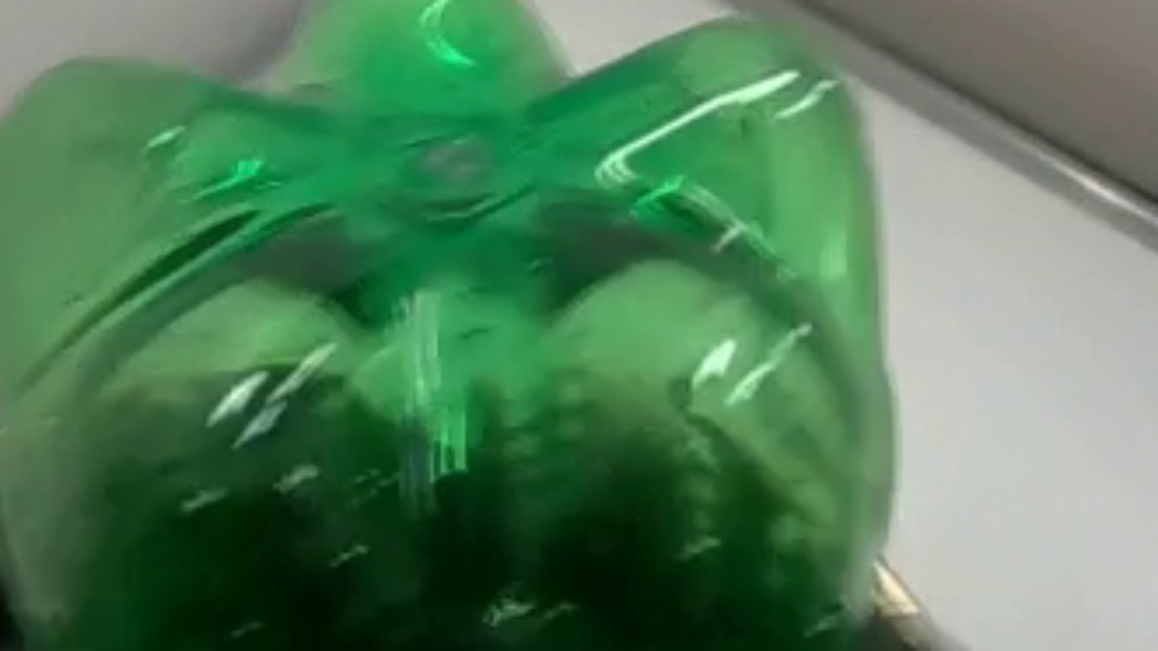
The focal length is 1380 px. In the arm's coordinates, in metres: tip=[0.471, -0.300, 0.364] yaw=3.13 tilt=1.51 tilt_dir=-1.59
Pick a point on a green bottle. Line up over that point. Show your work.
Green bottle: at (442, 460)
Where the gripper would land: (476, 599)
Offset right in the picture ≈ -0.005 m
Offset up in the picture ≈ -0.019 m (measured parallel to the ground, though from here the point appears above the landing spot)
Picture right, in the arm's axes = (cos(yaw), sin(yaw)) = (cos(3.13), sin(3.13)) = (-1.000, 0.012)
Picture up, in the arm's axes = (-sin(yaw), cos(yaw)) = (-0.012, -1.000)
Move = offset right × picture right + offset up × picture up = -0.005 × (-1.000, 0.012) + (-0.019) × (-0.012, -1.000) = (0.005, 0.019) m
New position = tip + move = (0.471, -0.300) + (0.005, 0.019) = (0.476, -0.281) m
Length of the move = √(0.005² + 0.019²) = 0.01965 m
Lined up to begin with (within 0.02 m)? 0.01965 < 0.02, so yes
